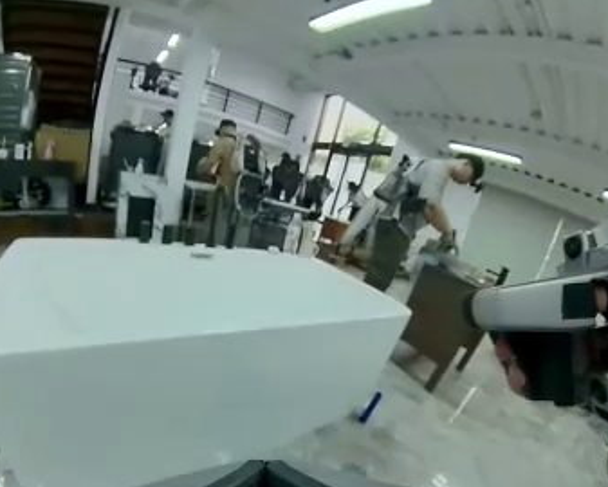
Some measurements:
Question: camera to the point at (x=307, y=147) distance pls
Answer: ~29.3 feet

Question: How far are the point at (x=307, y=147) and the point at (x=134, y=347) from each other?
Answer: ~29.9 feet

Question: Looking at this photo, what's the depth of the point at (x=457, y=269)?
Answer: ~6.1 feet

